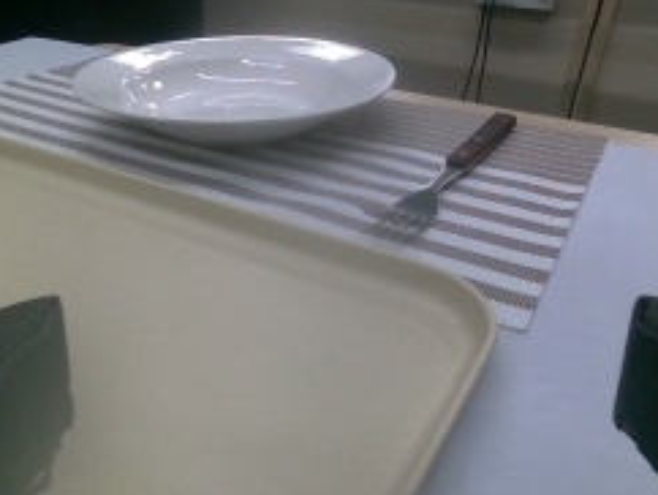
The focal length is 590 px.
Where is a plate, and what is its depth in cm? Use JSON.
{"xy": [246, 88], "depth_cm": 44.7}
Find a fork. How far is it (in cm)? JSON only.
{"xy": [409, 213], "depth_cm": 29.5}
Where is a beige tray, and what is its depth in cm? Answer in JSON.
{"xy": [278, 349], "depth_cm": 20.5}
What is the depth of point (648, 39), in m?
1.251
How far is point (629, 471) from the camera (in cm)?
16.4
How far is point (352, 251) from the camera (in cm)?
24.5
